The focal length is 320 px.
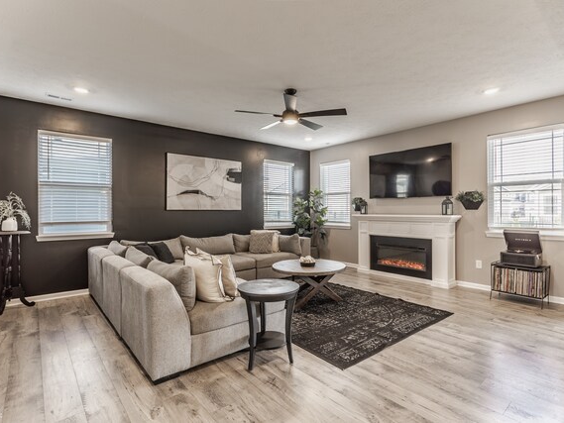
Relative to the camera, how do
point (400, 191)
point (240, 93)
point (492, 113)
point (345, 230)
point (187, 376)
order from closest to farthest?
point (187, 376) < point (240, 93) < point (492, 113) < point (400, 191) < point (345, 230)

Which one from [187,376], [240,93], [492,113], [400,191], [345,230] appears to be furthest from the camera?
[345,230]

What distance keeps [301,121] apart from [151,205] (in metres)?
2.94

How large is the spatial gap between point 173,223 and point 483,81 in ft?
16.0

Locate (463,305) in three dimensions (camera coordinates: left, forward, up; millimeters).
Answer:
(-2344, 4026, -1216)

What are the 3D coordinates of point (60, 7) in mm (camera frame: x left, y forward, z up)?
(1564, 2267, 1446)

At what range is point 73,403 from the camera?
207 centimetres

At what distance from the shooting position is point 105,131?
479 centimetres

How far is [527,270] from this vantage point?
3936 millimetres

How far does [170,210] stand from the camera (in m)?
5.43

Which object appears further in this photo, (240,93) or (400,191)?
(400,191)

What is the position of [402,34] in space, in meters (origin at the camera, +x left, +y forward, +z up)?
(-0.99, 2.57, 1.45)

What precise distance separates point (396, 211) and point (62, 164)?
5.43 metres

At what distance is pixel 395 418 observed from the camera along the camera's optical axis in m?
1.88

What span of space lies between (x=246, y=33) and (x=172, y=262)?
3.13 metres

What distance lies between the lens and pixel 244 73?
10.9 ft

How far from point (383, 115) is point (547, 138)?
2161mm

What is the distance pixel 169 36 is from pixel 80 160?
2893 millimetres

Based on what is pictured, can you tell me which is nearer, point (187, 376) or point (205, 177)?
point (187, 376)

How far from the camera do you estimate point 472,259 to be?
15.9 ft

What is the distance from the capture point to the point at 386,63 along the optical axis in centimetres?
310

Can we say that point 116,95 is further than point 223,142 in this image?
No

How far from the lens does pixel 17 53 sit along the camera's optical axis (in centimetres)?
295
